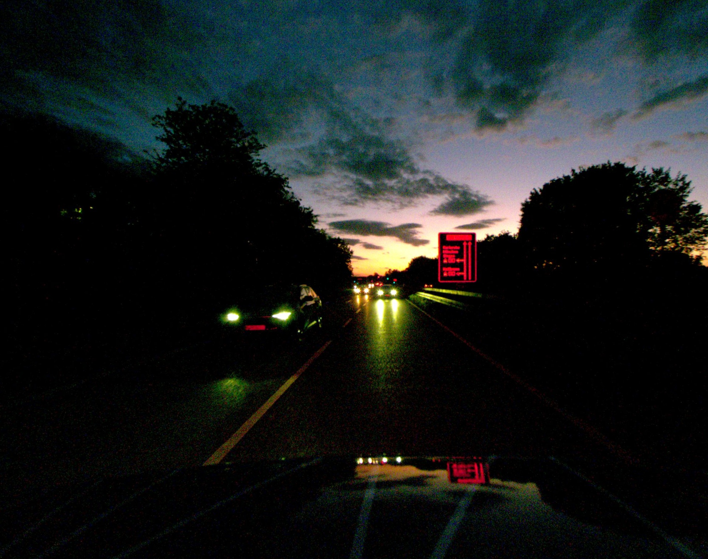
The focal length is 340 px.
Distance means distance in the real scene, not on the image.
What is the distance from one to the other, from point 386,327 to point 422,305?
919cm

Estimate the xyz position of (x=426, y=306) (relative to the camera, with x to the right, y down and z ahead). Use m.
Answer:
(4.10, 1.54, 18.53)

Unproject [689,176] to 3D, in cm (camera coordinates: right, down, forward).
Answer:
(2457, -756, 2287)

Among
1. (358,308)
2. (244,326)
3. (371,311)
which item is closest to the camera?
(244,326)

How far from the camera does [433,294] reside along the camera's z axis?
2281 centimetres

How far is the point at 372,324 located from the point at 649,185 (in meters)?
26.6

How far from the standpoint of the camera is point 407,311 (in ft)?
62.8

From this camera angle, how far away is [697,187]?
23.0 meters

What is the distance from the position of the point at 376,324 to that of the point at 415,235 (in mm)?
10234

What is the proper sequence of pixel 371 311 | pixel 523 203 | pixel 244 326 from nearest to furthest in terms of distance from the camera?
pixel 244 326 < pixel 371 311 < pixel 523 203

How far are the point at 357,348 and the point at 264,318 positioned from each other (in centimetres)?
245

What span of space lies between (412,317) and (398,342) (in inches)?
259

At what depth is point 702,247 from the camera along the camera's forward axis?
2297 centimetres

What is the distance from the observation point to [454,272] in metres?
21.8

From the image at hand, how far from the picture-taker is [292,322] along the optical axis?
8.92 meters

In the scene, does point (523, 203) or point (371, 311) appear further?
point (523, 203)

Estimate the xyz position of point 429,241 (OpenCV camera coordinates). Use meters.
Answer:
(5.01, -2.46, 21.92)

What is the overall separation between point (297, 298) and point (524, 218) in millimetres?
32433

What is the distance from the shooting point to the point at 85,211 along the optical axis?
33.6 metres

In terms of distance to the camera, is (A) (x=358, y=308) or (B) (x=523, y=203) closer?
(A) (x=358, y=308)

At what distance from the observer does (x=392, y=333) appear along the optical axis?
1116 centimetres

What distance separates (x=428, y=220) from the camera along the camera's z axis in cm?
2162

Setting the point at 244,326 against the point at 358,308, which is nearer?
the point at 244,326
